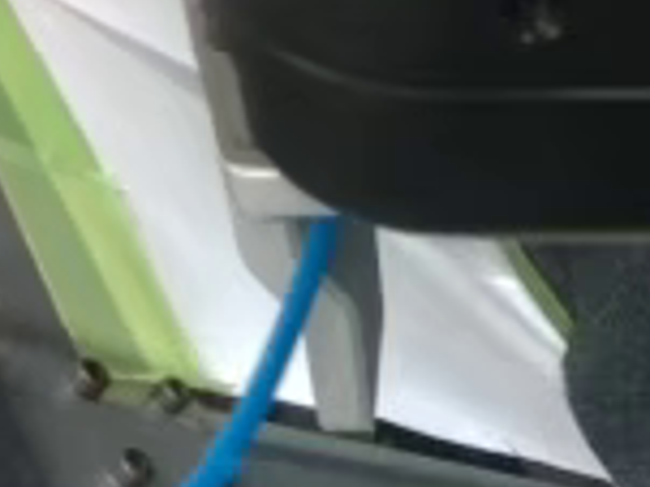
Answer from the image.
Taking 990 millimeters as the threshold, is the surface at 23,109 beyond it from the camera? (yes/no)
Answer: no
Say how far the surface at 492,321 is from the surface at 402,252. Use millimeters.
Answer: roughly 71 millimeters
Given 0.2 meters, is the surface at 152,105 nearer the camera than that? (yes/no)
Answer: no
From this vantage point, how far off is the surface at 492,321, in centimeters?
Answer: roughly 68.6 centimeters
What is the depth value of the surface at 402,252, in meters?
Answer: roughly 0.652 meters
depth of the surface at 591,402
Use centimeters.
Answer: roughly 65.4 centimeters
